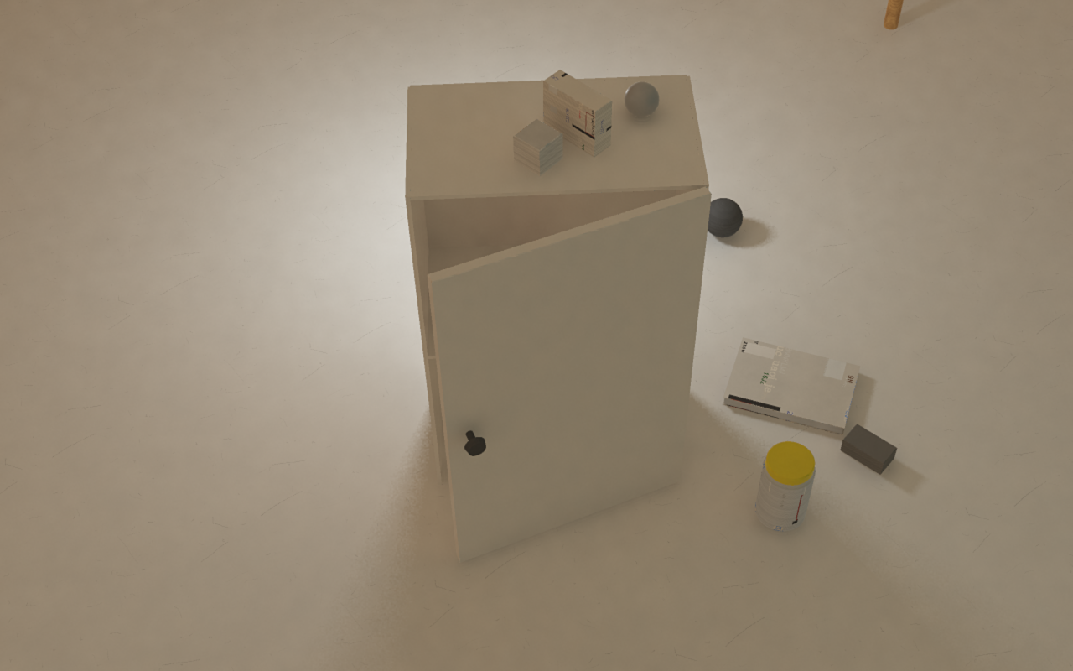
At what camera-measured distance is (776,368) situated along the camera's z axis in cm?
220.7

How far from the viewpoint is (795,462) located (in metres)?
1.955

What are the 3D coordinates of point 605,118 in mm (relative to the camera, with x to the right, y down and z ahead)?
(81, -253, 1664)

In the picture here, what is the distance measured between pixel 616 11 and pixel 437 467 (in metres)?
1.172

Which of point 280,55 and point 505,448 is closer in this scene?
point 505,448

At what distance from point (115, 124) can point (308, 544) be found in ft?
3.331

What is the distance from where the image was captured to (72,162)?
2.562 meters

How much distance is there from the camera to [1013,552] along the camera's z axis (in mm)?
2007

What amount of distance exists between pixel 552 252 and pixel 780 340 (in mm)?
759

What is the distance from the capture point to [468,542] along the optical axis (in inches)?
77.75

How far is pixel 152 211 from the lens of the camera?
8.126ft

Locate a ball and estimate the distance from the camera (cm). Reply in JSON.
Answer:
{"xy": [724, 217], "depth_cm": 236.8}

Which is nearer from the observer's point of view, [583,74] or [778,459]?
[778,459]

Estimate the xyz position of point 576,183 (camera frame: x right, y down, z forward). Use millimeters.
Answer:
(46, -178, 1665)

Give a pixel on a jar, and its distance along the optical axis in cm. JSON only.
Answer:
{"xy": [785, 486], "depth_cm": 195.1}

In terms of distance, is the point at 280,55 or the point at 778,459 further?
the point at 280,55

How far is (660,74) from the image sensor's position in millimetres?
2701

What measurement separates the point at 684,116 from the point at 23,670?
113.6cm

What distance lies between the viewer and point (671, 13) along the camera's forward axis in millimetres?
2822
